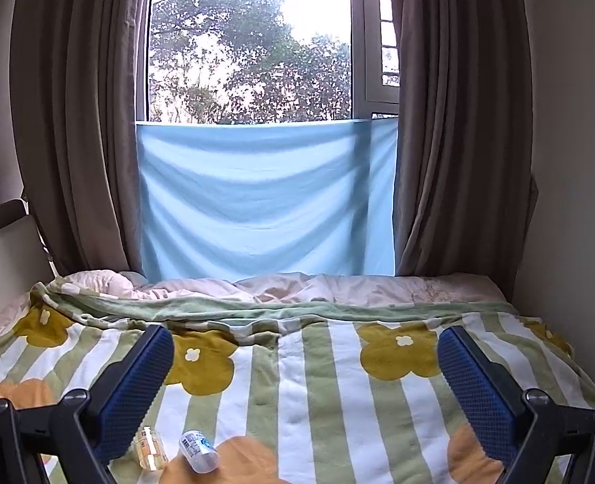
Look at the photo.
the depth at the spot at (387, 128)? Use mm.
1138 millimetres
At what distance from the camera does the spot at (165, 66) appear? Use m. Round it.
1.09 metres
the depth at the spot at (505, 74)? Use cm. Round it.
82 centimetres
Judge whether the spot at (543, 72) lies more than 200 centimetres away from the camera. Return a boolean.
False
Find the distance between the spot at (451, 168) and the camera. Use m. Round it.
1.00 metres
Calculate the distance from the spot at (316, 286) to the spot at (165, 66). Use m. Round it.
1.06 metres
